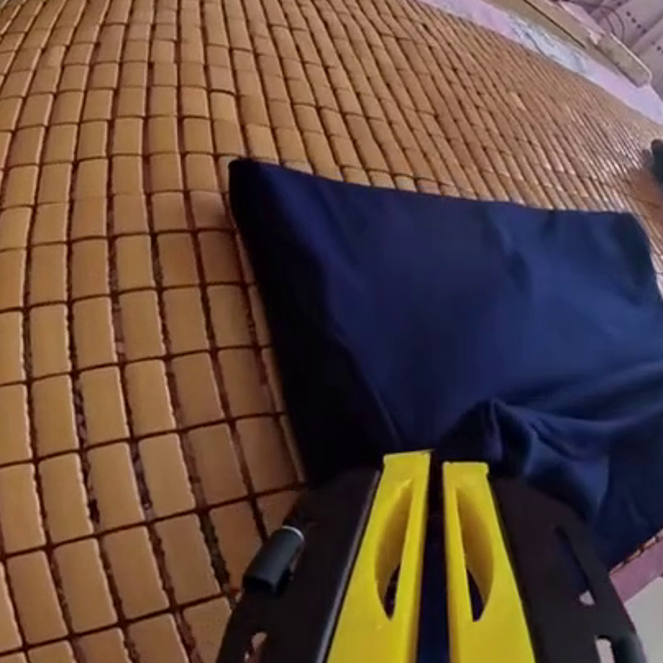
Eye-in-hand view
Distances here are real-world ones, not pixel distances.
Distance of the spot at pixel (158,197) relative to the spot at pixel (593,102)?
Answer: 103.4 cm.
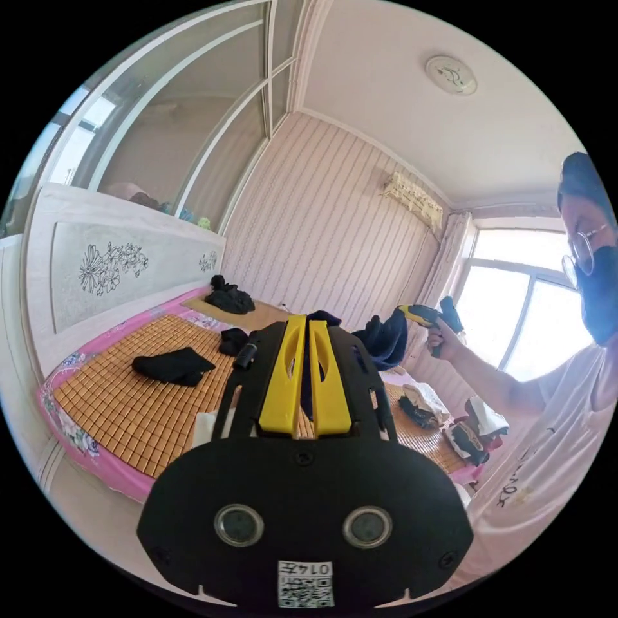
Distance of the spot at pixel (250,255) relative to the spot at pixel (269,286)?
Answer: 49.1 cm.
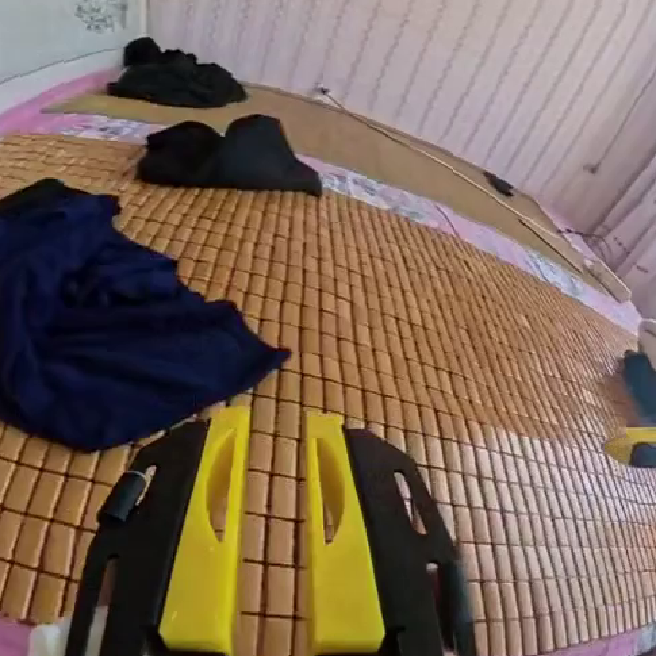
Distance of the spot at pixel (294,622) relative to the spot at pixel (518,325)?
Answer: 81.2 cm.
